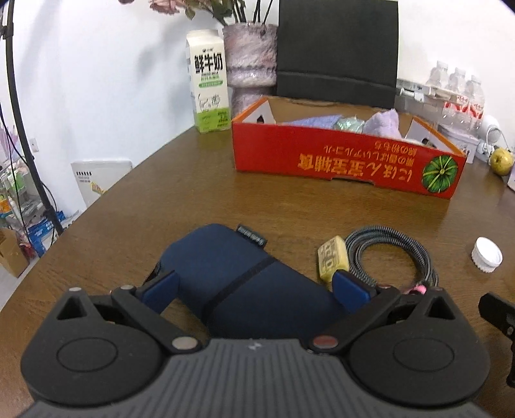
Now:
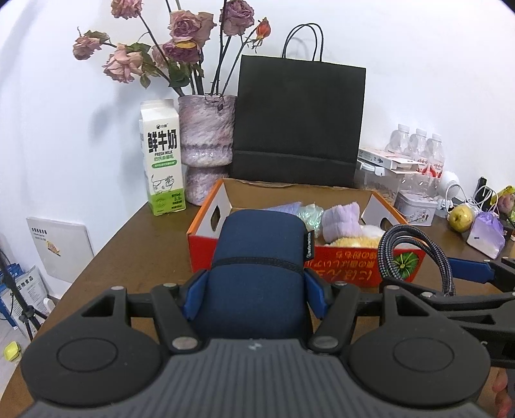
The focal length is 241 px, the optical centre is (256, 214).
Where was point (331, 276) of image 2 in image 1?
[370, 170]
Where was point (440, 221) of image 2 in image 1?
[481, 164]
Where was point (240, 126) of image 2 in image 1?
[282, 50]
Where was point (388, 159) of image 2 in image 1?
[426, 86]
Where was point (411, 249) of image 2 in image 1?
[450, 153]
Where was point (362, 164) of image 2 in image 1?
[402, 90]
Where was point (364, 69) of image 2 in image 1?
[396, 2]
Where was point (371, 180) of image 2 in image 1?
[412, 110]
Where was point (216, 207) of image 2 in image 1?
[260, 116]
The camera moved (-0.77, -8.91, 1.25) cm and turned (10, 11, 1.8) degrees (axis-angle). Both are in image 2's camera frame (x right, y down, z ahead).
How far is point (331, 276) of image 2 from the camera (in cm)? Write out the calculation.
Same point in image 1: (370, 170)
Lens distortion: too large to triangulate
Estimated depth: about 29.6 cm
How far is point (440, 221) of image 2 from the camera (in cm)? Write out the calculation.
Same point in image 1: (481, 164)
Lens distortion: too large to triangulate
Estimated depth: about 52.6 cm
